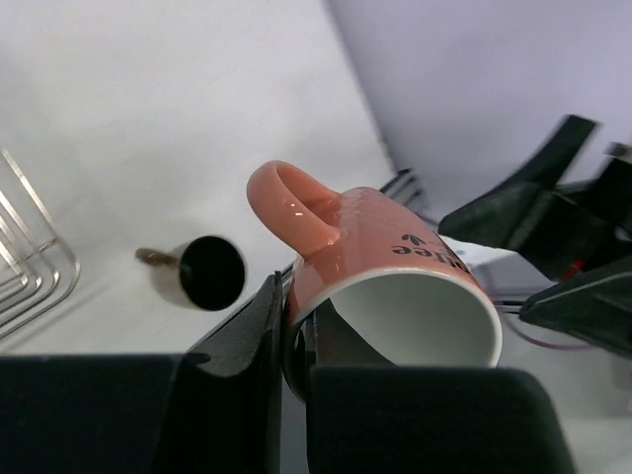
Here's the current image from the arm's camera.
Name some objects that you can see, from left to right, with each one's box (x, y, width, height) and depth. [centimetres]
metal wire rack: [0, 149, 81, 191]; 32.1 cm
black mug: [136, 236, 110, 75]; 37.0 cm

